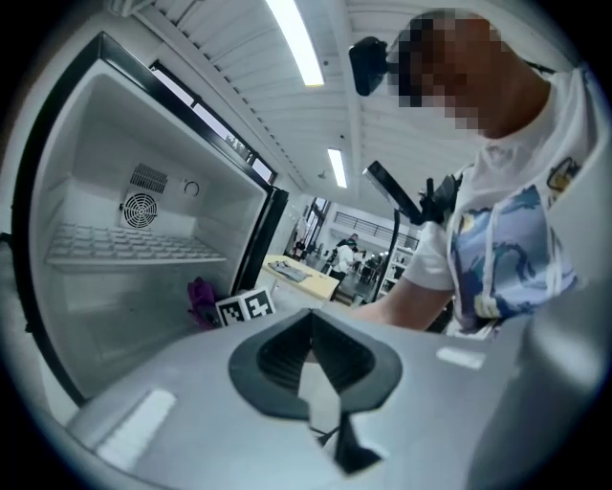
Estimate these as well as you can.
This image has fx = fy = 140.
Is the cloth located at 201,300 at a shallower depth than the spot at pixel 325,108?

Yes

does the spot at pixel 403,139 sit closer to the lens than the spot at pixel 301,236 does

Yes

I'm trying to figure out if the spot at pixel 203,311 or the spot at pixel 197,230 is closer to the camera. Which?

The spot at pixel 203,311

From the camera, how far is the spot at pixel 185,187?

About 10.8 inches

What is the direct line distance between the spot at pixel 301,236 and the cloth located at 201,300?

About 160.1 inches

